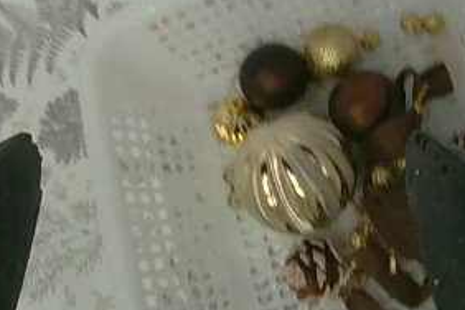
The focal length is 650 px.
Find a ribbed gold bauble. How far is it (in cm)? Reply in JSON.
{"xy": [291, 172], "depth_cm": 38.0}
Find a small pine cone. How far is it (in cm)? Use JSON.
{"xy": [315, 267], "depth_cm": 39.5}
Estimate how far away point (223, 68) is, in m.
0.475
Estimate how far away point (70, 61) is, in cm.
55.6
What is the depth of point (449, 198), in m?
0.120
